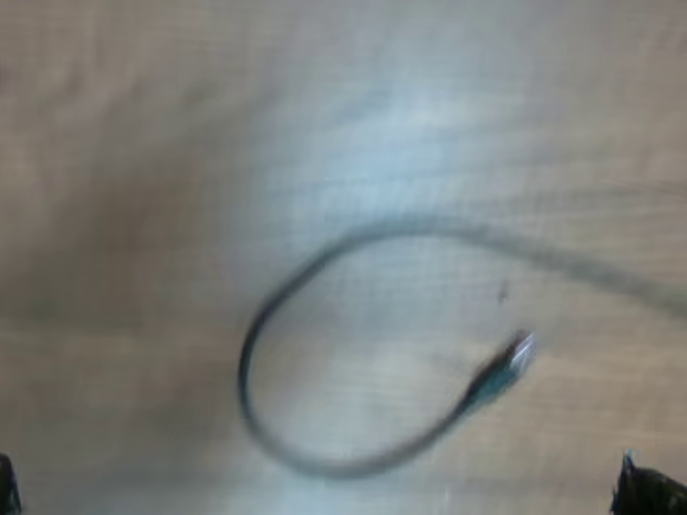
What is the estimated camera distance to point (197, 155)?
11.66 inches

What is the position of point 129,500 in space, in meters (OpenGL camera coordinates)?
(-0.109, -0.123, -0.303)

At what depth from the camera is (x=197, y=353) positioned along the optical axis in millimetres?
303

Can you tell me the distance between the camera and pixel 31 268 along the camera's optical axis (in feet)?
0.949

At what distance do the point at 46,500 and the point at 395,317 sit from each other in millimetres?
198

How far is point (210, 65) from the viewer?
11.58 inches

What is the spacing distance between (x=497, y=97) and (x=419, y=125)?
0.042m

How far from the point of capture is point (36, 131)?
11.24 inches

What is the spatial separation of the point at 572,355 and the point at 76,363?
25.6cm

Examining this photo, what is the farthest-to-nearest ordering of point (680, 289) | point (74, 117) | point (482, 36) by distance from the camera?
point (680, 289), point (482, 36), point (74, 117)

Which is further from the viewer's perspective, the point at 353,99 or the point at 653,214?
the point at 653,214

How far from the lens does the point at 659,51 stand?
323 mm

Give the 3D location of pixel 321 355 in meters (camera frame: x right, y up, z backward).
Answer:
(-0.011, -0.050, -0.311)

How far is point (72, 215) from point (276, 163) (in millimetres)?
101

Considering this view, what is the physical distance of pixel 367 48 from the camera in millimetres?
303

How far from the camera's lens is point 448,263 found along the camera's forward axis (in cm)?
31.6

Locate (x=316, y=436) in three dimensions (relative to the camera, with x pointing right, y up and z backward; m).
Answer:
(-0.015, -0.093, -0.314)

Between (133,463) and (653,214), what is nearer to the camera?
(133,463)

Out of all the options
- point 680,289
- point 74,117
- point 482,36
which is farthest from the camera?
point 680,289

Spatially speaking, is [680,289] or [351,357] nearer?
[351,357]

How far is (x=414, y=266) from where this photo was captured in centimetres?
31.4

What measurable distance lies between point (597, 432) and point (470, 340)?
0.295 ft

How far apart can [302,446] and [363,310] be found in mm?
77
